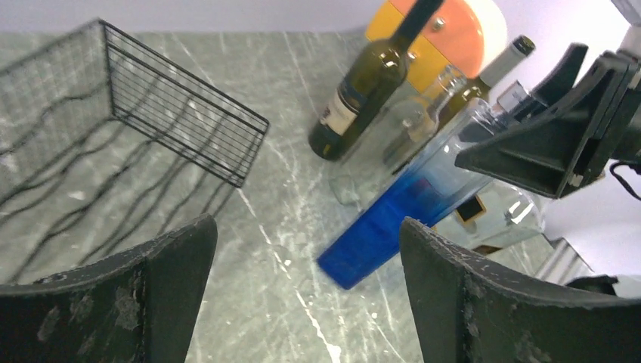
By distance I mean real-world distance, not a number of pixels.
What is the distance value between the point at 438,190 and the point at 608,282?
0.364 meters

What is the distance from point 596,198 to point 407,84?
0.482 meters

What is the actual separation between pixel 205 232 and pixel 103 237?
29.8 centimetres

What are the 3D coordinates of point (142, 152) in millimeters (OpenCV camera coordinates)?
(-235, -41, 430)

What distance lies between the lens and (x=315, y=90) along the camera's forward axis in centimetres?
65.6

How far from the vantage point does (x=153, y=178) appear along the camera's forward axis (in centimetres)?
41.7

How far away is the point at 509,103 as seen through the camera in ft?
0.947

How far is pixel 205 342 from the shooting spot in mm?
349

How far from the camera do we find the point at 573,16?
2.098 feet

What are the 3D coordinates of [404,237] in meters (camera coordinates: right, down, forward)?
(0.037, 0.023, 0.140)

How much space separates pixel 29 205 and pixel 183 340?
350 mm

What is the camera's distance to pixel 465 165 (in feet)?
0.928

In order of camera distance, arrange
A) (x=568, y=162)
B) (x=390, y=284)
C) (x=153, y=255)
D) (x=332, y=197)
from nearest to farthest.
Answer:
1. (x=153, y=255)
2. (x=568, y=162)
3. (x=390, y=284)
4. (x=332, y=197)

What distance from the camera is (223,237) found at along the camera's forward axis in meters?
0.417

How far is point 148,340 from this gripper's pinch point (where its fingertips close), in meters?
0.077

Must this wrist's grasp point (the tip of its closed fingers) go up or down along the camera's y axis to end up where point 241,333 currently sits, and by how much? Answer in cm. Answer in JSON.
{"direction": "down", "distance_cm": 15.2}

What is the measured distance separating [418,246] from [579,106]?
0.626 feet

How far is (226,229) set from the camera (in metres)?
0.425

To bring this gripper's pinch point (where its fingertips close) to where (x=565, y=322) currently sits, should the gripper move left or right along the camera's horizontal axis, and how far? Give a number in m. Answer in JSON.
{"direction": "right", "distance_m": 0.045}

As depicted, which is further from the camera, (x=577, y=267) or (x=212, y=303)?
(x=577, y=267)

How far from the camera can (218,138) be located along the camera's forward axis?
49.5cm

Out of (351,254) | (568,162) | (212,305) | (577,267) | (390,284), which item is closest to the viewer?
(568,162)

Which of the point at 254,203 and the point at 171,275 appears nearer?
the point at 171,275

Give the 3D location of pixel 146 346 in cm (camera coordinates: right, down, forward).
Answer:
(-4.7, 4.5, 8.8)

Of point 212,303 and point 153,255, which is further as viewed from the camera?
point 212,303

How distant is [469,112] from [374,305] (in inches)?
11.73

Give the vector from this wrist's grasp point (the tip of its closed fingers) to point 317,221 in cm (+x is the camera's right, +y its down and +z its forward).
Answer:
(0.3, 4.0, 34.4)
